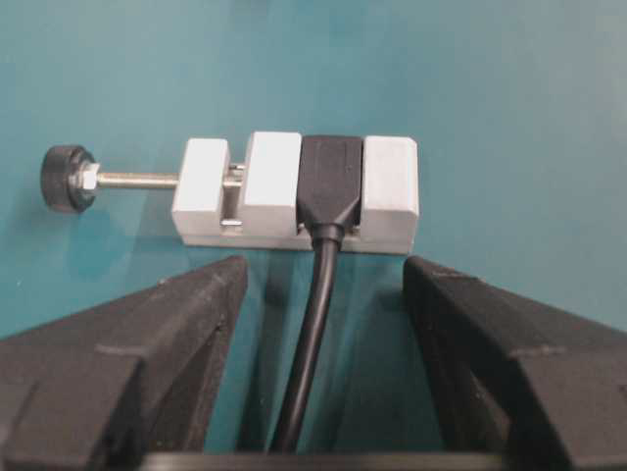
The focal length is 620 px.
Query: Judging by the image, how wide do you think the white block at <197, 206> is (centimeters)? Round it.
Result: About 1 cm.
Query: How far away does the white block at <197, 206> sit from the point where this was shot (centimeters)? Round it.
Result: The white block at <197, 206> sits about 15 cm away.
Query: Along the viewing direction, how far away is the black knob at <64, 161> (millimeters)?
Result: The black knob at <64, 161> sits about 152 mm away.
